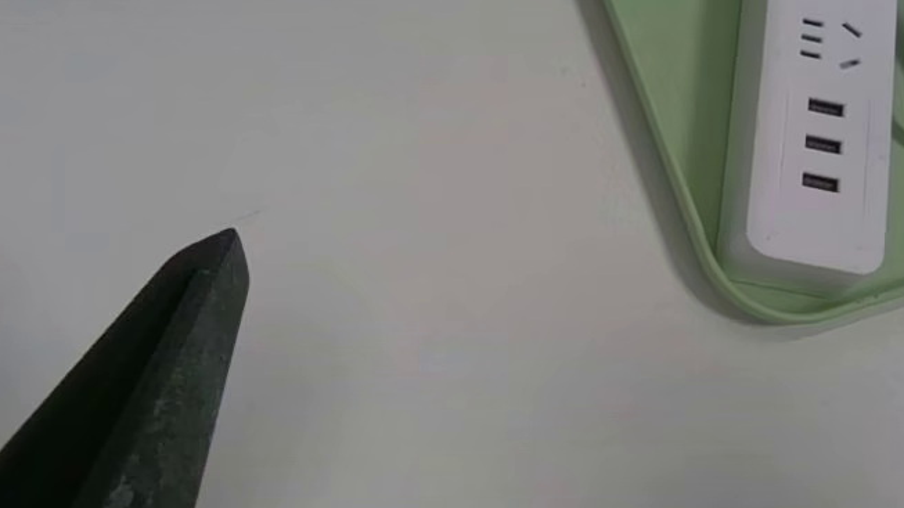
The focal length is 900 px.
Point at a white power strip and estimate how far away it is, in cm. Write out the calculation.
Location: (806, 165)
Edges: (741, 31), (894, 45)
Span in the image = sqrt((894 - 741)**2 + (45 - 31)**2) = 154 px
Real span ~ 5.3 cm
Depth = focal length * real span / span in the image = 900 * 5.3 / 154 = 31.0 cm
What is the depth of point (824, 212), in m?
0.30
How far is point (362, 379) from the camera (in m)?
0.30
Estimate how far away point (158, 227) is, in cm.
31.1
